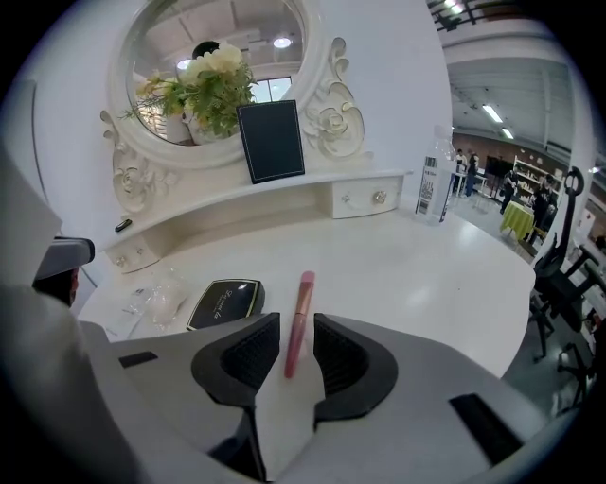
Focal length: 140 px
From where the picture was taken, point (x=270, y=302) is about 5 inches away.
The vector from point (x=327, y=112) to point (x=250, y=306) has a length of 15 inches.
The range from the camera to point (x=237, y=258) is 8 inches.
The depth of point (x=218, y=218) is 13 inches.
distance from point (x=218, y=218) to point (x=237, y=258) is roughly 7 inches
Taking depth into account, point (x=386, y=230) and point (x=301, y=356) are 9 inches apart.
